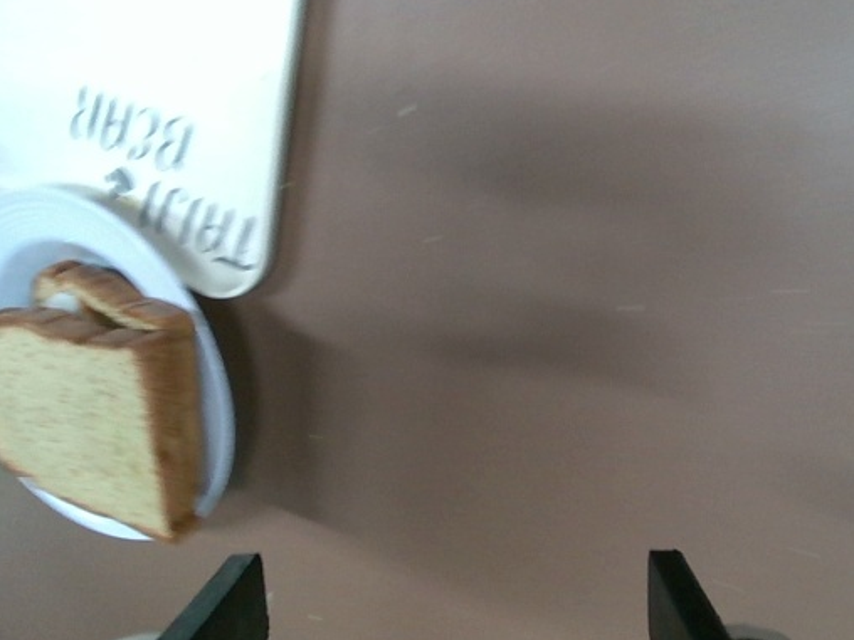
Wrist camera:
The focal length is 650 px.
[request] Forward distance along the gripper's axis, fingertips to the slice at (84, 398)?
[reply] About 165 mm
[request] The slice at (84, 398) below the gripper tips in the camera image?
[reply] Nope
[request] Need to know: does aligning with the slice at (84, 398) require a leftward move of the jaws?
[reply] Yep
